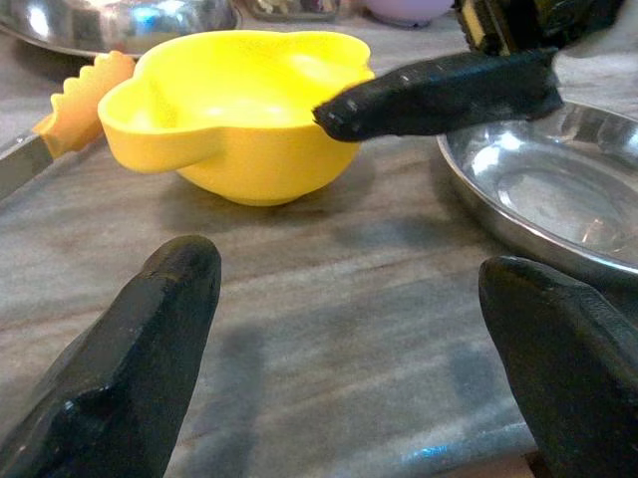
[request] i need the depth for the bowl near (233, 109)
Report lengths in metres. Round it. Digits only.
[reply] 0.22
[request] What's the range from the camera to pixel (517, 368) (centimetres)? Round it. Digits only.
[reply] 8
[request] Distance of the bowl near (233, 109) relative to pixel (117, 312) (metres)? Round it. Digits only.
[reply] 0.18
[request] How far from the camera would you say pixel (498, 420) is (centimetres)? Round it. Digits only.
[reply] 14
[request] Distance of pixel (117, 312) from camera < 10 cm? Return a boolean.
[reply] true
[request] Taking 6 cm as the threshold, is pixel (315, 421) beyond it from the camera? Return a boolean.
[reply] true
